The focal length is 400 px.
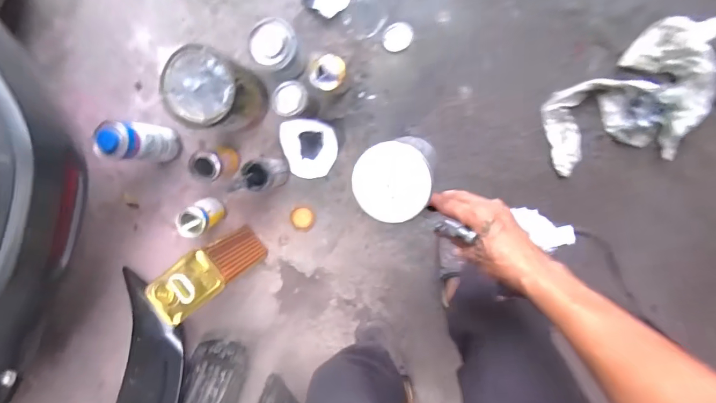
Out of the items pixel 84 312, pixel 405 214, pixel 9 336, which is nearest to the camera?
pixel 405 214

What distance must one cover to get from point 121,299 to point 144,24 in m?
0.748

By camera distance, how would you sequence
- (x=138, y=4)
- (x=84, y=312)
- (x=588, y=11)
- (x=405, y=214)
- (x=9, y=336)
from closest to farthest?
(x=405, y=214) < (x=9, y=336) < (x=588, y=11) < (x=138, y=4) < (x=84, y=312)

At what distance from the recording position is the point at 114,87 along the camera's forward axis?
1025 millimetres

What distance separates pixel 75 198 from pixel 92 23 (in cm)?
58.5

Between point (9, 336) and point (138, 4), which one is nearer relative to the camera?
point (9, 336)

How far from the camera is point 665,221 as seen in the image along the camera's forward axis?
3.429ft

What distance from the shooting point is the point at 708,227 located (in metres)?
0.998

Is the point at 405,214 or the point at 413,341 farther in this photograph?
the point at 413,341

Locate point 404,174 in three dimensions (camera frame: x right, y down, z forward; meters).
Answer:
(0.045, -0.026, 0.384)

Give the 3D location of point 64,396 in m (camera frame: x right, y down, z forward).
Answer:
(-0.878, 0.584, 1.193)

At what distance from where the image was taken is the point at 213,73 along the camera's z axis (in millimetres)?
793

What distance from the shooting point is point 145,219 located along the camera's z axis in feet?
3.569

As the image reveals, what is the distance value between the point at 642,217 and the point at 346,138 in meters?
0.815

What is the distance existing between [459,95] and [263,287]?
2.298 feet

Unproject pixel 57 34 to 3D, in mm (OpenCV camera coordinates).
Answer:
(-757, -421, 1004)

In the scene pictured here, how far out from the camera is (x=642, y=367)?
0.329 m

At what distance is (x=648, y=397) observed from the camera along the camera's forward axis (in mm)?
314

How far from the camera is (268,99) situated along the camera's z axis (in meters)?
0.970

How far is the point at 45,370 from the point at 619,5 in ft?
5.840

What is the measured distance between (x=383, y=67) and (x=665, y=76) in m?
0.673

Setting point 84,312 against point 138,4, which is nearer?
point 138,4

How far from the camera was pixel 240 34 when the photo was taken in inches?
38.43
